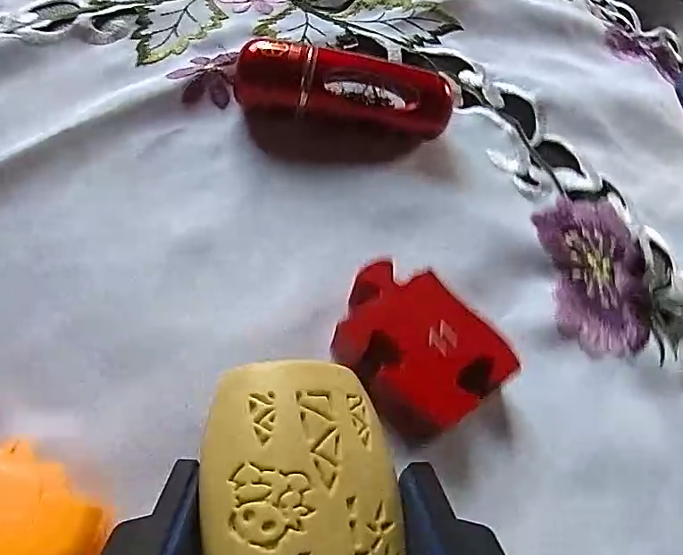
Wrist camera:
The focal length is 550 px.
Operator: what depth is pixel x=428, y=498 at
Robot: around 9.9 centimetres
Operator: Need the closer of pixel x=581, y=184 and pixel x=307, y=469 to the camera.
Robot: pixel x=307, y=469
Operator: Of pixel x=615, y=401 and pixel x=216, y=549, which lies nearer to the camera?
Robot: pixel x=216, y=549
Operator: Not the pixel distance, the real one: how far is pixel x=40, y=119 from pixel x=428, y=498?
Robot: around 16.6 centimetres
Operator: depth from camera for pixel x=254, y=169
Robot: around 16.7 centimetres
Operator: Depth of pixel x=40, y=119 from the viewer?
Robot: around 16.2 centimetres
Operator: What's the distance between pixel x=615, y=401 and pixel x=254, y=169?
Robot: around 13.0 centimetres
